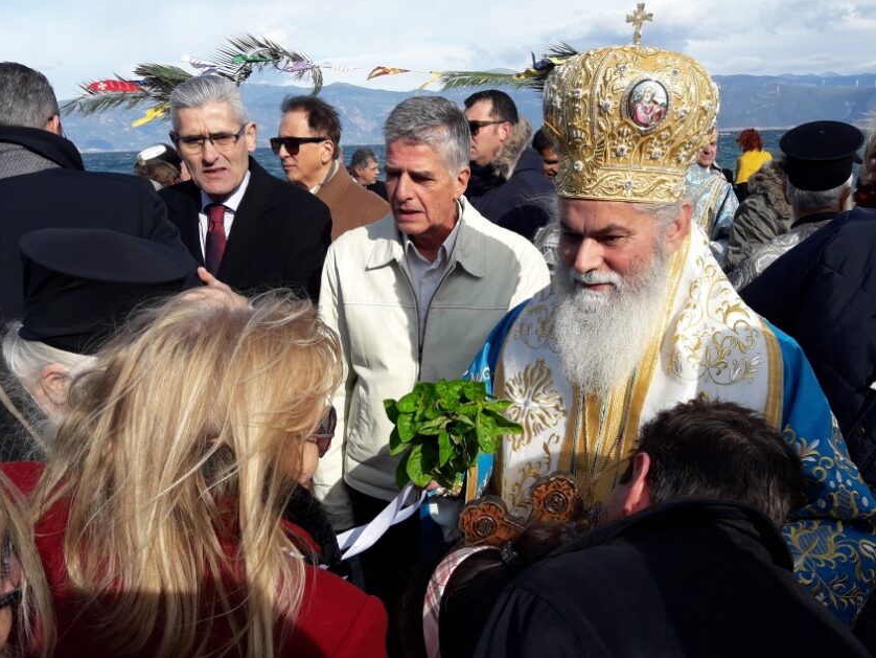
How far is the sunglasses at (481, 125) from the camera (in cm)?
286.0
